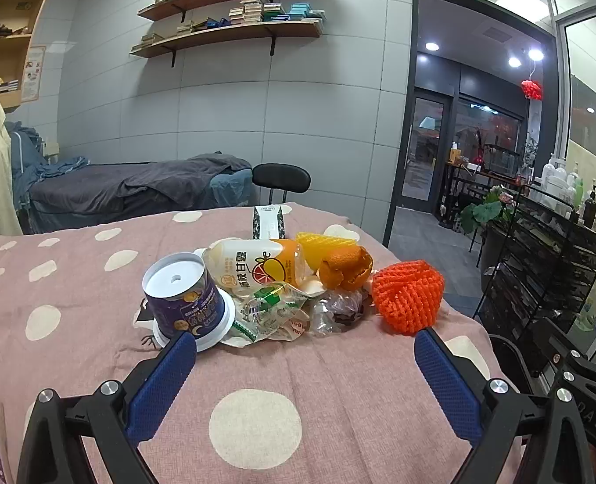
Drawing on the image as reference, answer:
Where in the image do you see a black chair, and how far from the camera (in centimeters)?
(281, 179), 133.6 centimeters

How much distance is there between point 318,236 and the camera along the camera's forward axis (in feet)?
1.139

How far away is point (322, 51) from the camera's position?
117.4cm

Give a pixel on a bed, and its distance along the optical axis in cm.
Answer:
(130, 188), 86.7 cm

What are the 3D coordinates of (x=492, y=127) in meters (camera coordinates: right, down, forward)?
(3.314, -2.035, 3.436)

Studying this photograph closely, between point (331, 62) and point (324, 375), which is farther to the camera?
point (331, 62)

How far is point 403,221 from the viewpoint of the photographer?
367.0 centimetres

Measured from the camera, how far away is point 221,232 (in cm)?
48.9

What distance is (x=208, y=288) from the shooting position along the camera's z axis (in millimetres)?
230

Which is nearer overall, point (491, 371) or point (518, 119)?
point (491, 371)

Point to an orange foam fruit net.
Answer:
(407,295)

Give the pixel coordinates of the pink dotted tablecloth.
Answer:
(86,293)

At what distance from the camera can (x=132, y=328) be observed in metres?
0.248

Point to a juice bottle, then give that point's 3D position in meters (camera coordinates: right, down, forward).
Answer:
(258, 264), at (-0.045, 0.026, 0.304)

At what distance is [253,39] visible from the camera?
1.213 meters

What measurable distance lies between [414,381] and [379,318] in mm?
105

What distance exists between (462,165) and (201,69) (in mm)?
3874

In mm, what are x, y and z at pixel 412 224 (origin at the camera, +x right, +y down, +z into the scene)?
(1619, -255, 3571)

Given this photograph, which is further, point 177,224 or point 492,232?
point 492,232

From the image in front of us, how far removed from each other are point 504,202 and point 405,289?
95.03 inches

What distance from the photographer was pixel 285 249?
30.5cm

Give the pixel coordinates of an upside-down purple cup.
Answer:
(185, 300)

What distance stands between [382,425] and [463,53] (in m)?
4.779
